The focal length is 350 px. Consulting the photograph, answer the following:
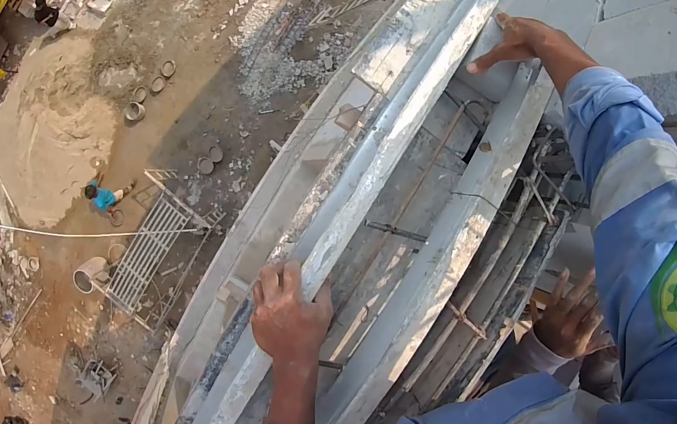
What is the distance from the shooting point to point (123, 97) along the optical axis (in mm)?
4569

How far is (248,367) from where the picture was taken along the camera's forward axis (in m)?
0.447

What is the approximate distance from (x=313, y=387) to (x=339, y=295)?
17.5 cm

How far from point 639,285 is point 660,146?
10.9 centimetres

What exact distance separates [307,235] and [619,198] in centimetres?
41.3

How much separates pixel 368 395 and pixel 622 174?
389 millimetres

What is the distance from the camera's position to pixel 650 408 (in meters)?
0.092

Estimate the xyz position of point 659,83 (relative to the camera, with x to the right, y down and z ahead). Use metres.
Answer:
(0.365, -0.142, 0.247)

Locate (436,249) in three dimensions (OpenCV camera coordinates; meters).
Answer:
(0.136, 0.054, 0.470)

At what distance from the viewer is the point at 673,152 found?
0.536 ft

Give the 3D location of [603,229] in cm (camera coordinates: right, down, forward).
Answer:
(18.3, 1.6, 19.0)

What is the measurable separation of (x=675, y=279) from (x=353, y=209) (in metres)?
0.374

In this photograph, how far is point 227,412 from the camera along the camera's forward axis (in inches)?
17.67

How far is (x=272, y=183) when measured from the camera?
310.0cm

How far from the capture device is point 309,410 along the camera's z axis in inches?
15.07

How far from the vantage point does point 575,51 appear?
28.8 centimetres

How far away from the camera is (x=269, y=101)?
18.062 ft
